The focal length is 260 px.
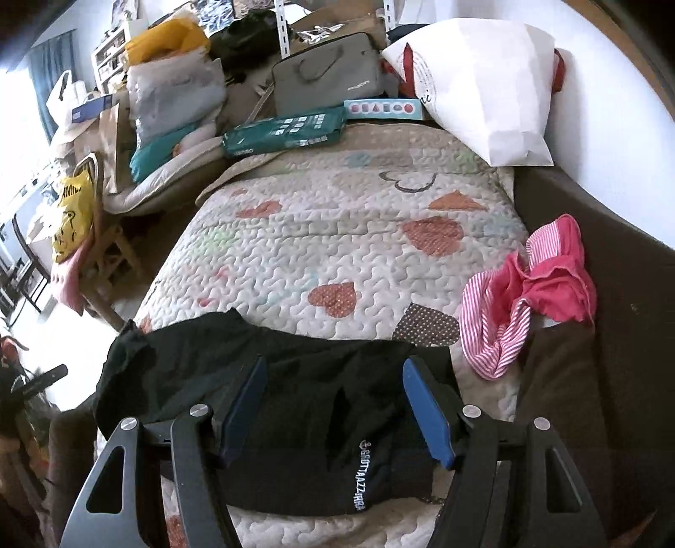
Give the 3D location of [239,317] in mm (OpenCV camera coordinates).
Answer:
(-116, 33, 306)

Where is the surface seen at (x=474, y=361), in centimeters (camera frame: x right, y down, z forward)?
(15.0, 7.6, 24.0)

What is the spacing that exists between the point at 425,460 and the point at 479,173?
566 mm

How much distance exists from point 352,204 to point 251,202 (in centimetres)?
21.2

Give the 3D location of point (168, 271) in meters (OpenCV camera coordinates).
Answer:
(-0.307, -0.036, 0.412)

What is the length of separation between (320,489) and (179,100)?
102.2 centimetres

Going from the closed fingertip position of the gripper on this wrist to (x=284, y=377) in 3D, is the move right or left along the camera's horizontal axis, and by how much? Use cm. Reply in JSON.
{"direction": "left", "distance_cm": 4.9}

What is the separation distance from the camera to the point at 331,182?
50.2cm

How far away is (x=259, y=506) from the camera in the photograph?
161 mm

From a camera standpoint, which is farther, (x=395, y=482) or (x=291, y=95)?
(x=291, y=95)

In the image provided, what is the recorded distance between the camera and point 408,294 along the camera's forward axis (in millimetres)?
319

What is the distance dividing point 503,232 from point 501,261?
7.0cm

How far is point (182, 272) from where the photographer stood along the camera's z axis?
15.57 inches

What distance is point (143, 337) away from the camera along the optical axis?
306 millimetres

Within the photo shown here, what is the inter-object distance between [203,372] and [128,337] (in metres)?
0.17

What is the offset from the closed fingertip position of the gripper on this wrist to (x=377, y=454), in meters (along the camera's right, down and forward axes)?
(0.035, 0.098, 0.052)

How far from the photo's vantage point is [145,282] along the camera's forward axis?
910mm

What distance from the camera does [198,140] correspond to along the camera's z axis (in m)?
0.66

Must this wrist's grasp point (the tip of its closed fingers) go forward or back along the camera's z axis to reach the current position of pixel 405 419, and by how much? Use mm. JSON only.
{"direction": "forward", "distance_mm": 64}

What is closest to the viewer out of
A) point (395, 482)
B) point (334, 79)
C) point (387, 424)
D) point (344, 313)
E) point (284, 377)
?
point (395, 482)

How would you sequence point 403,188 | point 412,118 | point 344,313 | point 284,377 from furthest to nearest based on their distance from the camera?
1. point 412,118
2. point 403,188
3. point 344,313
4. point 284,377

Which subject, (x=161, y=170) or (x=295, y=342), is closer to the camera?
(x=295, y=342)

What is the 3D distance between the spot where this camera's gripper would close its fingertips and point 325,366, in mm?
121

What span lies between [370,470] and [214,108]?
1030 millimetres

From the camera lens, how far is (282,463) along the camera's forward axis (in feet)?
0.62

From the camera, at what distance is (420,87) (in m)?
0.44

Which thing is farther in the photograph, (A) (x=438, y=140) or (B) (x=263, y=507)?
(A) (x=438, y=140)
